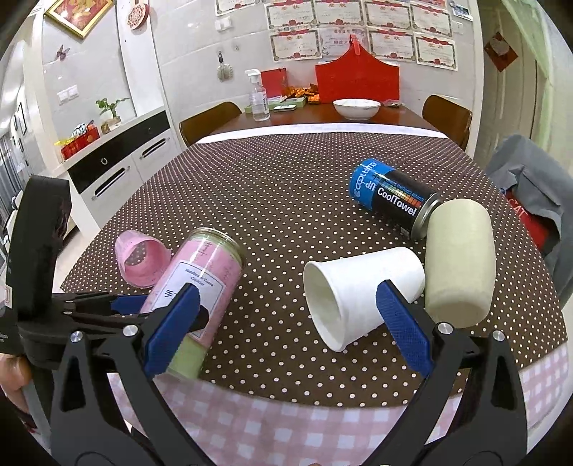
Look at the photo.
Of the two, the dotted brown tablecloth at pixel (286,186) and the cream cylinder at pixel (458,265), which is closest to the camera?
the cream cylinder
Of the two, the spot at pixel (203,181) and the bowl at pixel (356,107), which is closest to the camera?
the spot at pixel (203,181)
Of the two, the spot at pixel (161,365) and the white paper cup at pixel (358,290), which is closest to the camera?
the spot at pixel (161,365)
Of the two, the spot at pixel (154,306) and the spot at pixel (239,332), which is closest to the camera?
the spot at pixel (154,306)
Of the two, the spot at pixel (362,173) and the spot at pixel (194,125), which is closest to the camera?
the spot at pixel (362,173)
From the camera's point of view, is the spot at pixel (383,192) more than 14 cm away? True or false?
true
